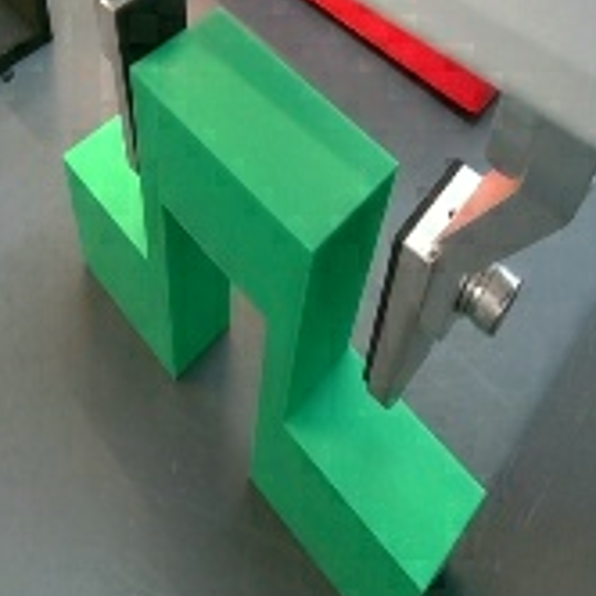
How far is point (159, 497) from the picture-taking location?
0.189m

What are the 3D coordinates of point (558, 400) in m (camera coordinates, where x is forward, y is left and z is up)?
(0.213, -0.094, -0.028)

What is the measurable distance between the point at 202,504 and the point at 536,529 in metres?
0.107

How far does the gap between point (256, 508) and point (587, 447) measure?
0.109m

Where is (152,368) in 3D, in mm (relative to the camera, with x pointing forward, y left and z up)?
(212, 57, -20)

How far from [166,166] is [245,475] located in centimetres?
9.2

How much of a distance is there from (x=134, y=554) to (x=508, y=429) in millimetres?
143

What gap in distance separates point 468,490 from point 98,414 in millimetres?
128

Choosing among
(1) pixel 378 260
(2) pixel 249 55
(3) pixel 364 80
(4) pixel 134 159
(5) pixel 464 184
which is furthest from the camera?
(3) pixel 364 80

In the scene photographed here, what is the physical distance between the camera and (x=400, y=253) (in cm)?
11.3

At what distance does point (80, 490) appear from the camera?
186 millimetres

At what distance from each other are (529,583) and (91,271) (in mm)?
181

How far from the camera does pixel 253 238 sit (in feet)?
0.424

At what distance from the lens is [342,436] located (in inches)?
6.29

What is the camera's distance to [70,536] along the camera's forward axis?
17.8 cm

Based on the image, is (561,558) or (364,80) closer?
(561,558)

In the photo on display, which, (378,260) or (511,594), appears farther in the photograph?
(378,260)

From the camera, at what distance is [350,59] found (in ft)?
1.036

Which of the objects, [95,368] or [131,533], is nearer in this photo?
[131,533]

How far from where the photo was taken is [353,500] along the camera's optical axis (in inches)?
5.96

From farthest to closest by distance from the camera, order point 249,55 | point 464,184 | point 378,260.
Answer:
point 378,260, point 249,55, point 464,184

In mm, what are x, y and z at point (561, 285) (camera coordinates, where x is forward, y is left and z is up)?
(258, -114, 3)

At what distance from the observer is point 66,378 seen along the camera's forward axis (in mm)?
205
